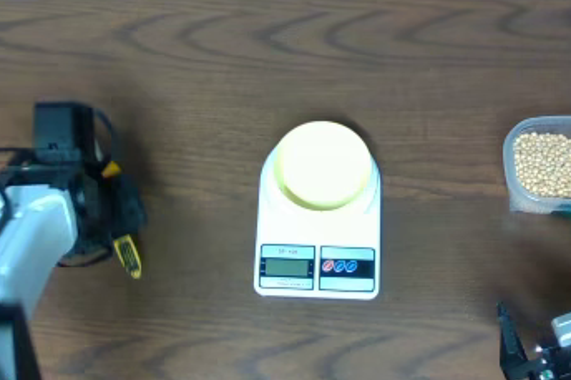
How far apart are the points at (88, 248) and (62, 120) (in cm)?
17.5
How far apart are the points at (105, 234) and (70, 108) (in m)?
0.162
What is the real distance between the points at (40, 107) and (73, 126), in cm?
3.5
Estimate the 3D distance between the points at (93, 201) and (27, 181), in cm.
6.9
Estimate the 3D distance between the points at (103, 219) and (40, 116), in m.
0.124
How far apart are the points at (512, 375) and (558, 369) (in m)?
0.043
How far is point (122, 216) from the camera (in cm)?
82.6
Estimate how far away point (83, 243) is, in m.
0.829
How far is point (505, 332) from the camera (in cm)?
74.1
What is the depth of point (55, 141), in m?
0.707
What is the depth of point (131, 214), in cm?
82.5
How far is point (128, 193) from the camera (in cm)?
82.6
